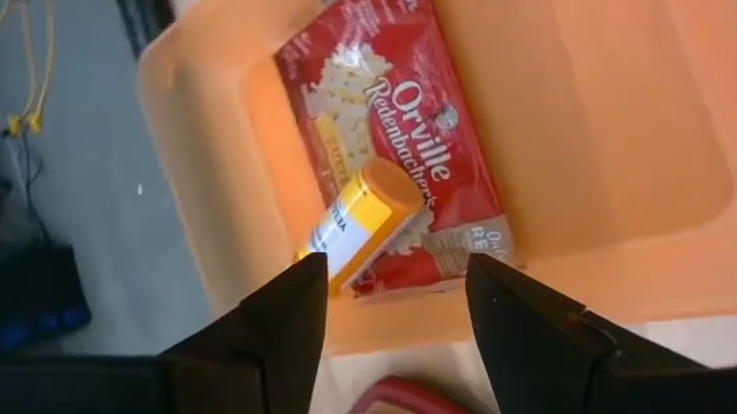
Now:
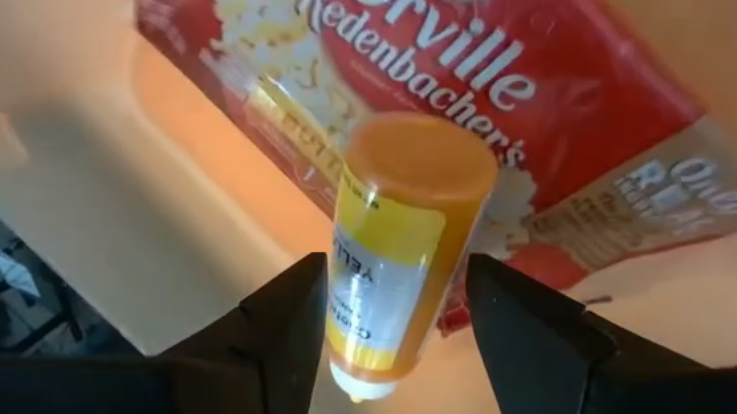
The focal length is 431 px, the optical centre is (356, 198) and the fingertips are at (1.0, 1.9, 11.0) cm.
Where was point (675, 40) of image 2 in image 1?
[505, 181]
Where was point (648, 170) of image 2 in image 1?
[478, 230]
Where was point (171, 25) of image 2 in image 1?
[294, 63]
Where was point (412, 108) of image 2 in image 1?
[395, 161]
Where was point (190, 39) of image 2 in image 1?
[300, 75]
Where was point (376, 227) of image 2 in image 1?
[359, 205]
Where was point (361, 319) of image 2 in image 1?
[327, 244]
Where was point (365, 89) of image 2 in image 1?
[377, 143]
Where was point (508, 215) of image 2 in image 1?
[416, 230]
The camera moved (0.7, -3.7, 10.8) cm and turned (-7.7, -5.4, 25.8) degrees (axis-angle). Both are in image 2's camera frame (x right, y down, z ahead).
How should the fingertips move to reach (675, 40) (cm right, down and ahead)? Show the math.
Same point in image 1: (505, 181)
Lens distortion: small
Without the rotation = (505, 181) rotated by (7.7, 5.4, -25.8) degrees = (518, 45)
Disparity in x = 518 - 675 = -157 px
Pixels from centre = 518 - 356 = 162 px
Depth = (focal length * move right - pixels from centre * move ahead) / disparity = (431 * 0.7 - 162 * 10.8) / (-157) = (301.7 - 1749.6) / (-157) = -1447.9 / (-157) = 9.2 cm
Right of the camera = (x - centre x) * depth / focal length = (675 - 356) * 9.2 / 431 = 6.8 cm
Down from the camera = (y - centre y) * depth / focal length = (40 - 198) * 9.2 / 431 = -3.4 cm
Offset = (right, down, depth) - fingertips = (6.8, -3.4, 9.2) - (1.0, 1.9, 11.0) = (5.8, -5.3, -1.8) cm
Between the fingers? no
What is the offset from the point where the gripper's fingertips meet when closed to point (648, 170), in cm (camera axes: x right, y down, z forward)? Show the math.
Same point in image 1: (478, 230)
Lens distortion: small
Without the rotation = (478, 230) rotated by (7.7, 5.4, -25.8) degrees = (512, 106)
Disparity in x = 512 - 648 = -136 px
Pixels from centre = 512 - 356 = 156 px
Depth = (focal length * move right - pixels from centre * move ahead) / disparity = (431 * 0.7 - 156 * 10.8) / (-136) = (301.7 - 1684.8) / (-136) = -1383.1 / (-136) = 10.2 cm
Right of the camera = (x - centre x) * depth / focal length = (648 - 356) * 10.2 / 431 = 6.9 cm
Down from the camera = (y - centre y) * depth / focal length = (170 - 198) * 10.2 / 431 = -0.7 cm
Offset = (right, down, depth) - fingertips = (6.9, -0.7, 10.2) - (1.0, 1.9, 11.0) = (5.9, -2.6, -0.8) cm
Between the fingers? no
